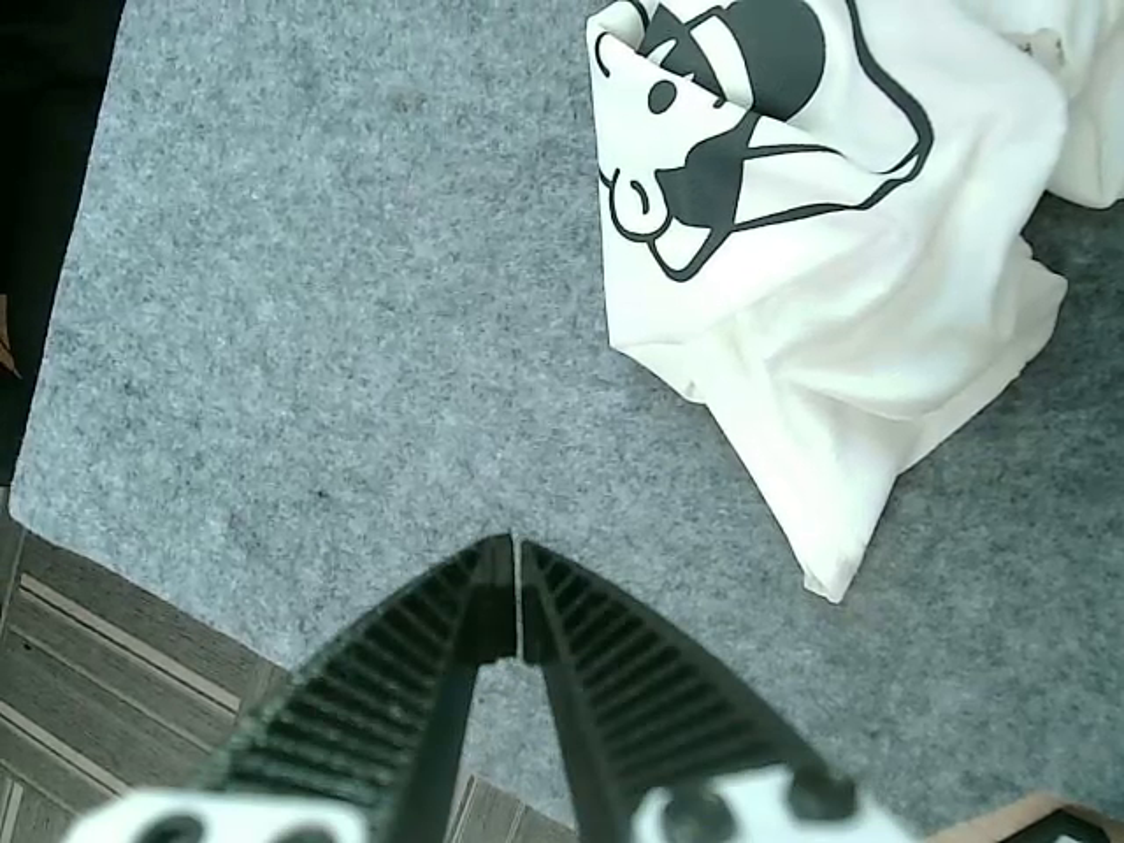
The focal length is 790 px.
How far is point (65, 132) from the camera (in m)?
0.61
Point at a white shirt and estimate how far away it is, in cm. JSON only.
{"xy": [843, 299], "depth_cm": 21.8}
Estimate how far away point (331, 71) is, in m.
0.31
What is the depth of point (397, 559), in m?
0.32
